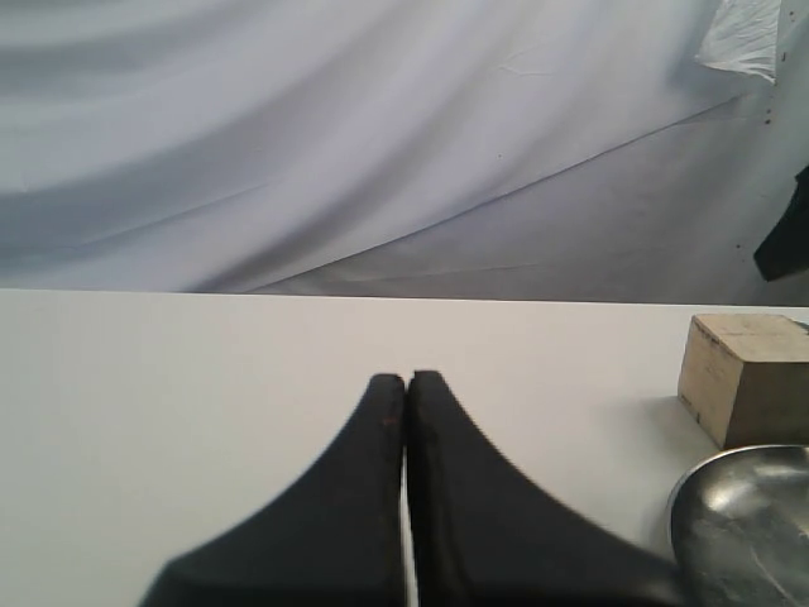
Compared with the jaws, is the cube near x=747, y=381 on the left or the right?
Right.

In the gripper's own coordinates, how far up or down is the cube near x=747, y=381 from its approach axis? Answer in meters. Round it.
Down 0.14 m.

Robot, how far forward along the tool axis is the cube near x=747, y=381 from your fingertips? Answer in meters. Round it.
~0.27 m.

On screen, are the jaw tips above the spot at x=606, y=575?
Yes.

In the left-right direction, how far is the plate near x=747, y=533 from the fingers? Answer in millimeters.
Right 203 mm.

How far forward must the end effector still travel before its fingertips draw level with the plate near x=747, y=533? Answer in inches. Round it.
~8 in.

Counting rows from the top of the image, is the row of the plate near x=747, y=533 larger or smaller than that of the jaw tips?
Larger.

